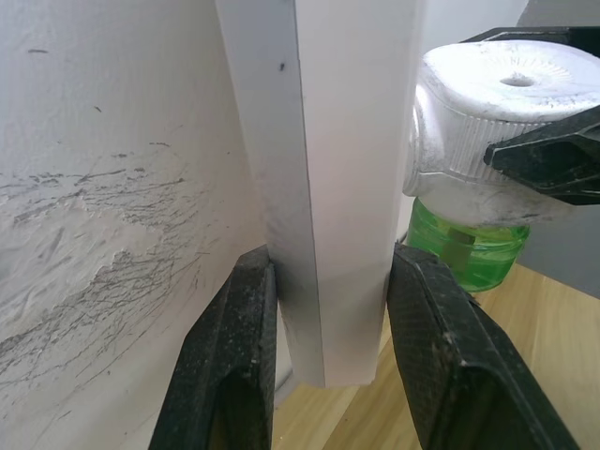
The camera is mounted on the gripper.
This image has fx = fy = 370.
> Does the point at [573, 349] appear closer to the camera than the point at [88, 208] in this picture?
no
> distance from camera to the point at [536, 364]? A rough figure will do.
39cm
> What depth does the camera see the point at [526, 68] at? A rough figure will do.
11cm
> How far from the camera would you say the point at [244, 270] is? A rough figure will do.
8cm
